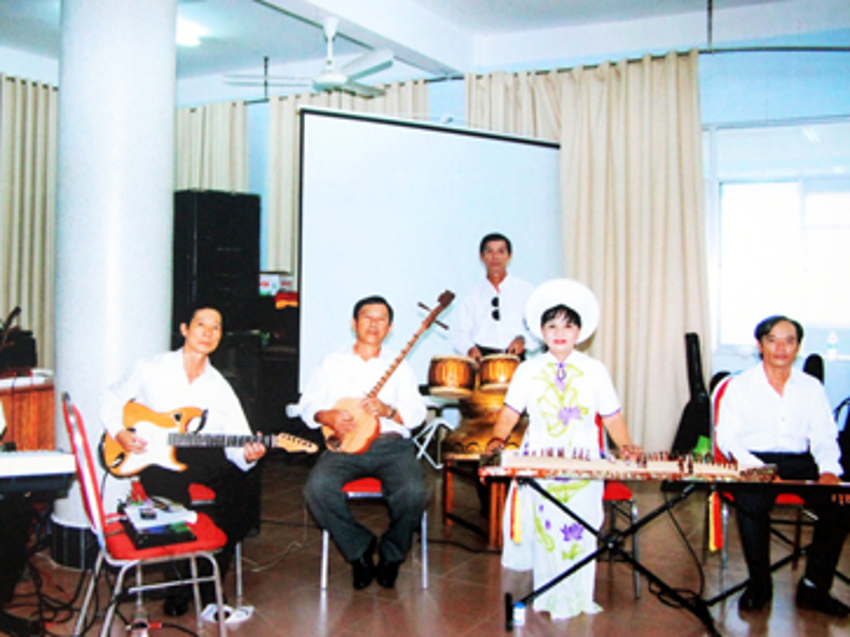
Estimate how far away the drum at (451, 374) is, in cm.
428.7
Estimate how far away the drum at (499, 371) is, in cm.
426.6
